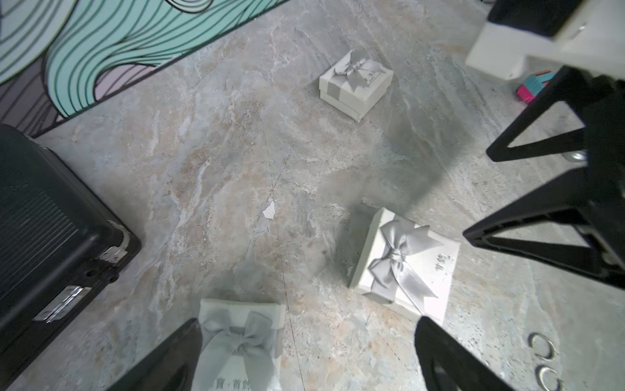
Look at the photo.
[request] what correction lines the end effector up with the small box @ (354,102)? horizontal and vertical
Measure in mm. Positive means right and up.
[reply] [62, 64]
[request] Is the fingertip distance to the grey bow @ (409,240) shorter than 70 millimeters? Return a boolean.
[reply] False
[request] Need depth of the black case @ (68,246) from the camera. Measure in mm.
[reply] 192
[request] Need the left-right offset of the black case wrt the fingertips. Measure in mm. Use signs: + is right.
[reply] -211
[request] How much farther forward along the approach axis is the small box @ (354,102) than the fingertips? Measure in mm.
[reply] 255
